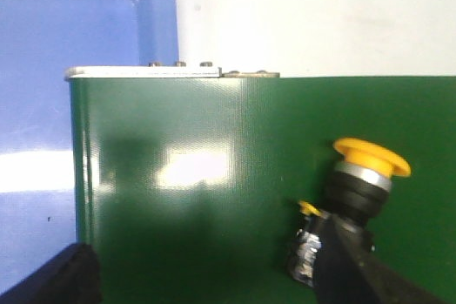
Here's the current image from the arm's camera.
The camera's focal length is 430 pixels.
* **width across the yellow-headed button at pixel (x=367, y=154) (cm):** 1.3
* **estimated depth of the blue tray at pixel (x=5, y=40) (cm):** 26.8
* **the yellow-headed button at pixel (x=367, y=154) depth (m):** 0.222
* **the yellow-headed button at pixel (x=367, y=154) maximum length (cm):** 4.2
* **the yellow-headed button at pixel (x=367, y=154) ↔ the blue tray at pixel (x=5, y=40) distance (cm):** 22.6
